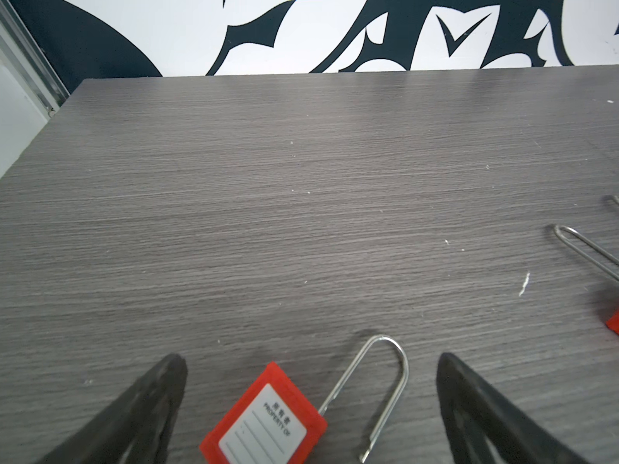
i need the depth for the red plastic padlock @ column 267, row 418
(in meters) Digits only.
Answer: 0.124
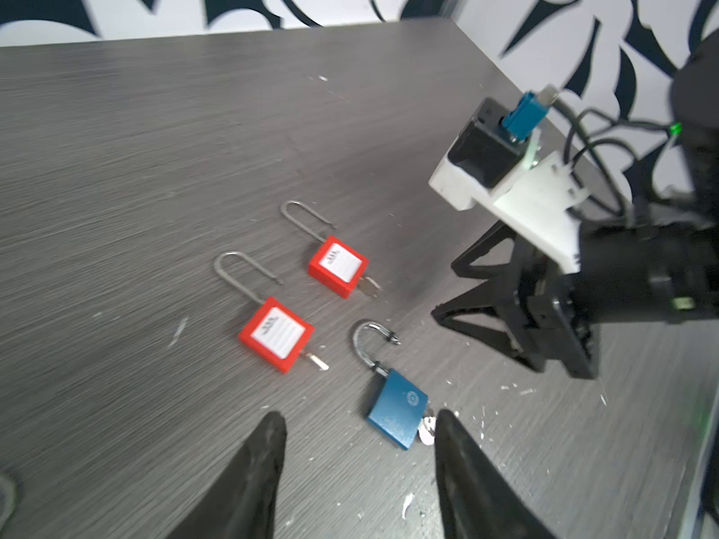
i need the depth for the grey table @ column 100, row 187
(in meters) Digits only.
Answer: 0.265
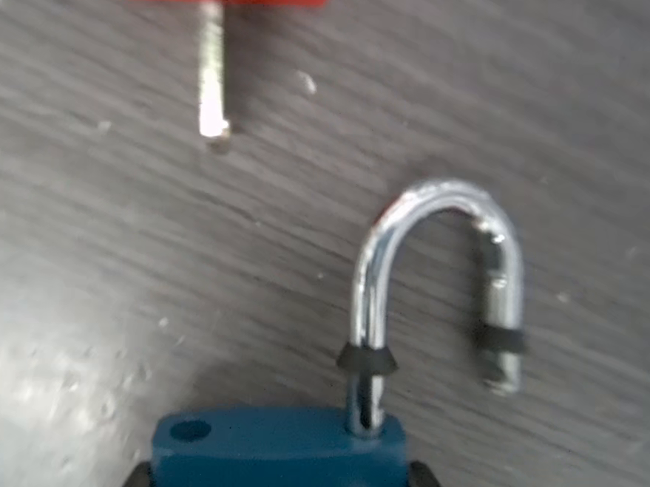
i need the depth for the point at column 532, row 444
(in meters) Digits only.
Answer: 0.117
